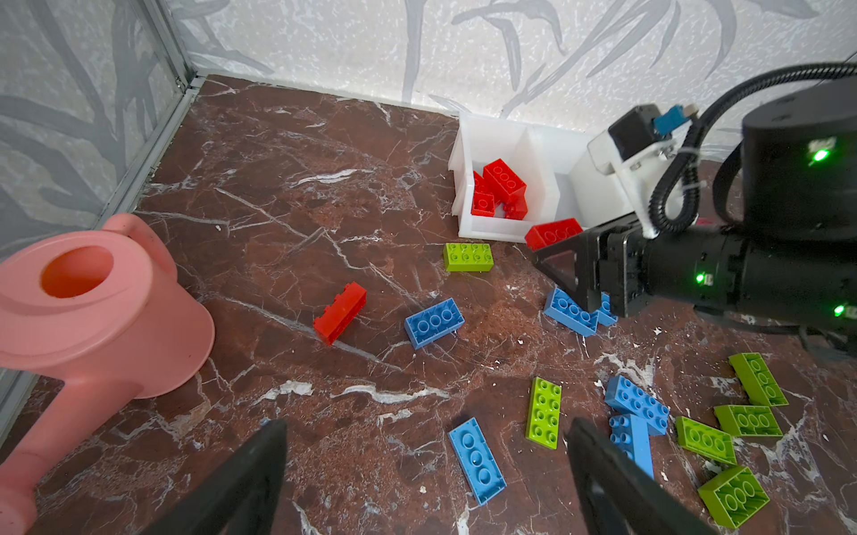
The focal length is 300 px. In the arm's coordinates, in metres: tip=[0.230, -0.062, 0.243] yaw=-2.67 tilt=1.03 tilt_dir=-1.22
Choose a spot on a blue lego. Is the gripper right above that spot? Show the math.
Blue lego: pixel (626, 396)
Spot straight below the gripper: (377, 458)
Error right in the picture ≈ 0.284 m
Error up in the picture ≈ 0.055 m
Picture right, in the arm's axes = (cos(yaw), sin(yaw)) = (cos(-2.67), sin(-2.67)) = (-0.891, -0.454)
Picture up, in the arm's axes = (-sin(yaw), cos(yaw)) = (0.454, -0.891)
Move = error right × picture right + error up × picture up = 0.284 × (-0.891, -0.454) + 0.055 × (0.454, -0.891) = (-0.228, -0.178) m
Goal = tip + move = (0.230, -0.062) + (-0.228, -0.178) = (0.002, -0.240) m
Length of the move = √((-0.228)² + (-0.178)²) = 0.289 m
Lined up (within 0.02 m)? 0.289 ≥ 0.02, so no
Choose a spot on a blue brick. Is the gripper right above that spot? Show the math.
Blue brick: pixel (474, 455)
Spot straight below the gripper: (377, 458)
Error right in the picture ≈ 0.096 m
Error up in the picture ≈ 0.001 m
Picture right, in the arm's axes = (cos(yaw), sin(yaw)) = (cos(-2.67), sin(-2.67)) = (-0.891, -0.454)
Picture up, in the arm's axes = (-sin(yaw), cos(yaw)) = (0.454, -0.891)
Move = error right × picture right + error up × picture up = 0.096 × (-0.891, -0.454) + 0.001 × (0.454, -0.891) = (-0.085, -0.044) m
Goal = tip + move = (0.230, -0.062) + (-0.085, -0.044) = (0.145, -0.106) m
Length of the move = √((-0.085)² + (-0.044)²) = 0.096 m
Lined up (within 0.02 m)? 0.096 ≥ 0.02, so no
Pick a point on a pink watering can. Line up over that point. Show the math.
Pink watering can: pixel (102, 324)
Spot straight below the gripper: (377, 458)
Error right in the picture ≈ -0.193 m
Error up in the picture ≈ 0.069 m
Picture right, in the arm's axes = (cos(yaw), sin(yaw)) = (cos(-2.67), sin(-2.67)) = (-0.891, -0.454)
Picture up, in the arm's axes = (-sin(yaw), cos(yaw)) = (0.454, -0.891)
Move = error right × picture right + error up × picture up = -0.193 × (-0.891, -0.454) + 0.069 × (0.454, -0.891) = (0.203, 0.026) m
Goal = tip + move = (0.230, -0.062) + (0.203, 0.026) = (0.433, -0.036) m
Length of the move = √(0.203² + 0.026²) = 0.205 m
Lined up to begin with (within 0.02 m)? 0.205 ≥ 0.02, so no
